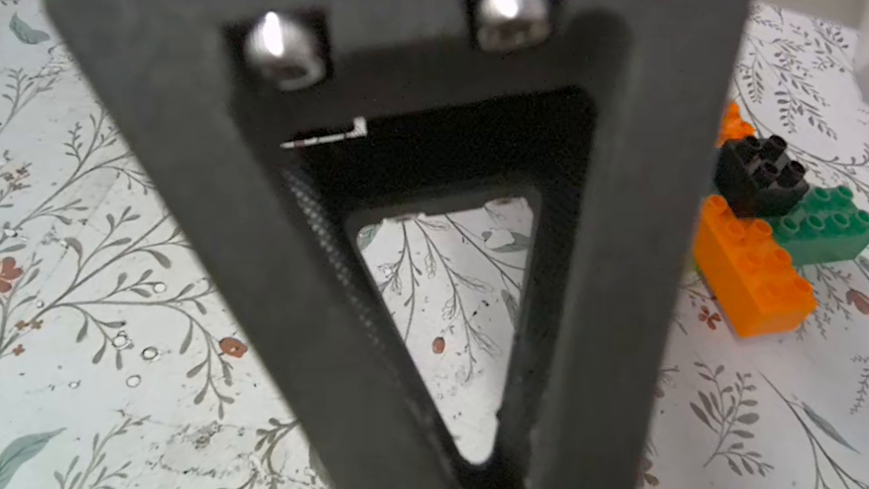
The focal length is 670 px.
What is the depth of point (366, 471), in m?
0.067
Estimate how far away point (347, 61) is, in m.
0.063
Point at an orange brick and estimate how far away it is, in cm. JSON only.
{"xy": [762, 294], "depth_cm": 29.3}
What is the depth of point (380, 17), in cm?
6.1
